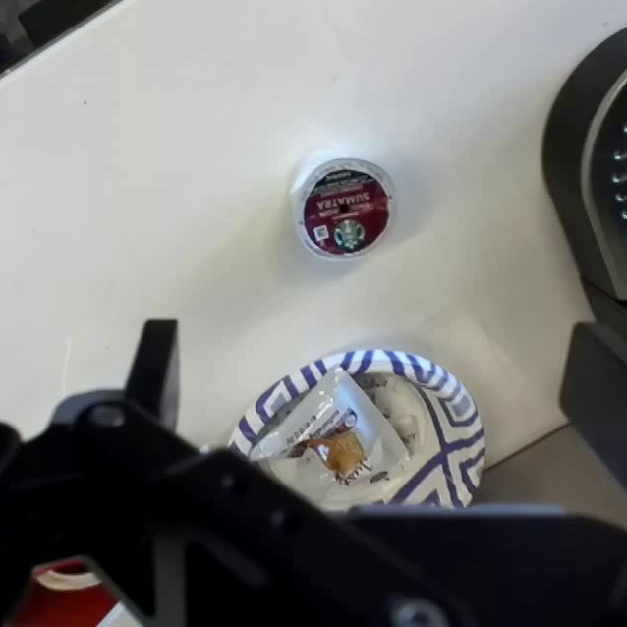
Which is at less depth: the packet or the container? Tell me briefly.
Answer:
The container is in front.
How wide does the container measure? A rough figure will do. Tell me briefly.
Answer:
Probably around 0.04 m.
